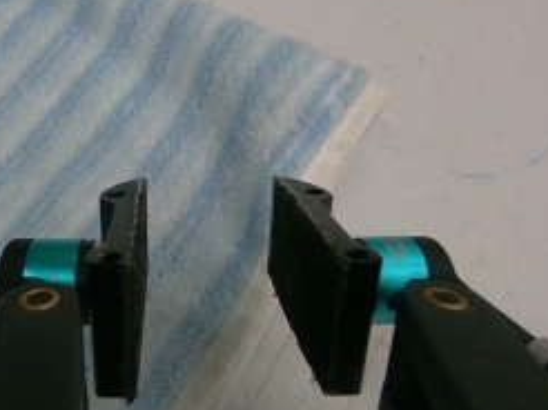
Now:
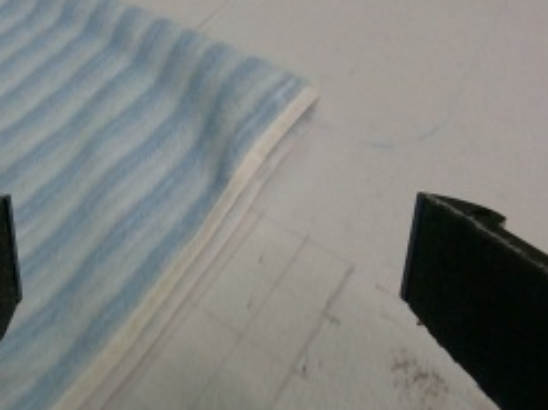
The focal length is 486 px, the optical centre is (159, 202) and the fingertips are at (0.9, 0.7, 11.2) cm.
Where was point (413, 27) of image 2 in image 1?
out of view
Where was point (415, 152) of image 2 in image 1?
[526, 186]
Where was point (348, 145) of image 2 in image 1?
[429, 175]
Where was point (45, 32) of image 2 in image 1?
out of view
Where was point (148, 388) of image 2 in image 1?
out of view
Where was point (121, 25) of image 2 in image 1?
out of view
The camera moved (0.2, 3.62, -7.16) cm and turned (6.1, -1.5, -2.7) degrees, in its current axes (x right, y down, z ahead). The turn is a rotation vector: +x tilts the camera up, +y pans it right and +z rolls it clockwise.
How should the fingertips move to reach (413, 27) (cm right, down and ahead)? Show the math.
Same point in image 1: out of view, so can't triangulate
Depth by eye ≈ 26.5 cm
Right of the camera = (x − centre x) × depth / focal length = (413 − 159) × 26.5 / 486 = 13.8 cm
Down from the camera = (y − centre y) × depth / focal length = (27 − 202) × 26.5 / 486 = -9.5 cm
Offset = (right, down, depth) − fingertips = (13.8, -9.5, 26.5) − (0.9, 0.7, 11.2) = (12.9, -10.2, 15.3) cm
Between the fingers? no
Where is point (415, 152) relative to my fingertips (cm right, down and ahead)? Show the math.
Same point in image 1: (526, 186)
Lens distortion: small
With the camera's turn undone = (526, 186) rotated by (-6.1, 1.5, 2.7) degrees = (547, 256)
Parallax in x = 547 − 415 = 132 px
Pixels from centre = 547 − 159 = 388 px
Depth = (focal length × move right − pixels from centre × move ahead) / parallax = (486 × 0.2 − 388 × (-7.16)) / 132 = (97.2 − (-2778.08)) / 132 = 2875.28 / 132 = 21.8 cm
Right of the camera = (x − centre x) × depth / focal length = (415 − 159) × 21.8 / 486 = 11.5 cm
Down from the camera = (y − centre y) × depth / focal length = (152 − 202) × 21.8 / 486 = -2.2 cm
Offset = (right, down, depth) − fingertips = (11.5, -2.2, 21.8) − (0.9, 0.7, 11.2) = (10.6, -2.9, 10.6) cm
Between the fingers? no
